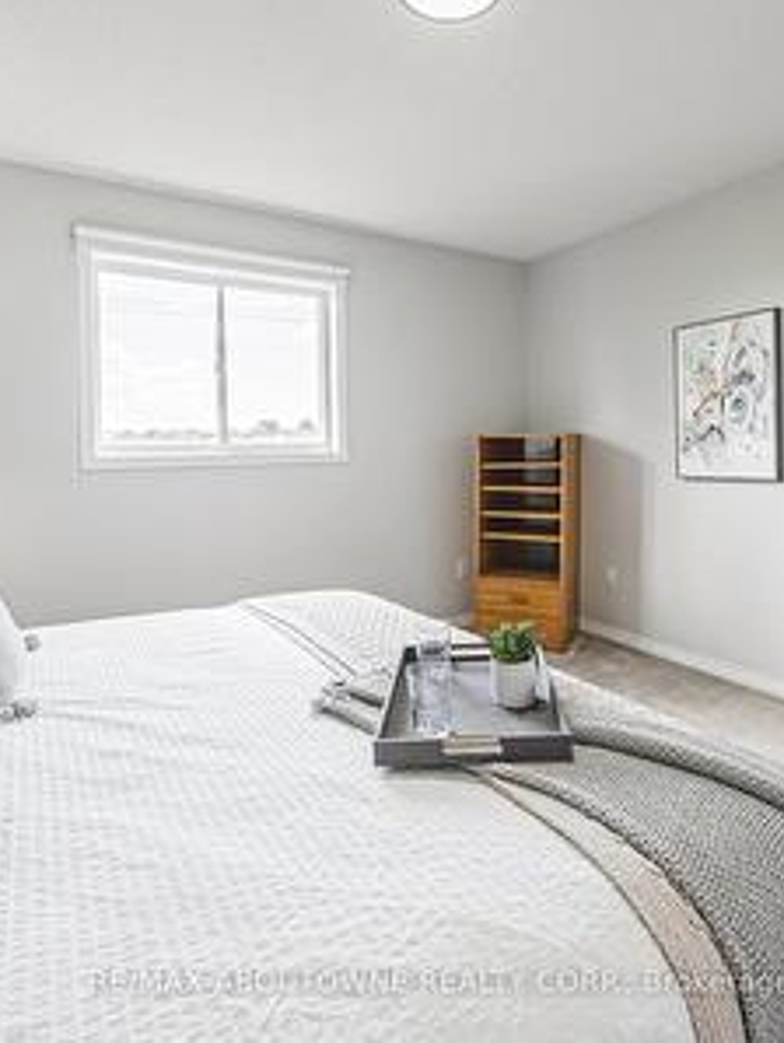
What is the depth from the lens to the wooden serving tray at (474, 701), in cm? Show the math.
Opposite edges: (373, 743), (573, 734)
Physical size across the view ≈ 33.9 cm
Apparent size = sqrt((573 - 373)^2 + (743 - 734)^2) = 200 px
Focal length ≈ 690 px
Distance = focal length * physical size / apparent size = 690 * 33.9 / 200 = 117.0 cm
